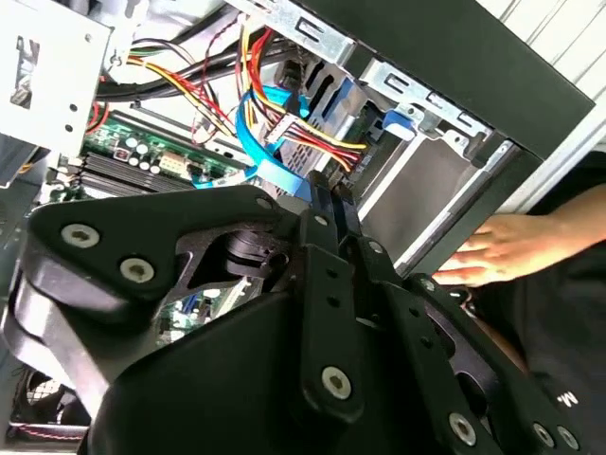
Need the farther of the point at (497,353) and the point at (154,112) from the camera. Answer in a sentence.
I'd go with the point at (154,112).
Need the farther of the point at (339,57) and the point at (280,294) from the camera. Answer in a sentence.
I'd go with the point at (339,57).
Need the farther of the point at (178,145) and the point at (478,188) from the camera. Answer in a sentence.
I'd go with the point at (178,145).
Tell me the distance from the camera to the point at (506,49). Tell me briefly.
16 centimeters, roughly.
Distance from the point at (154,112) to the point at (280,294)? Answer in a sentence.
That's roughly 28 centimeters.
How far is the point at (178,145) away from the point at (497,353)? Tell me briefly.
Around 30 centimeters, point to point.
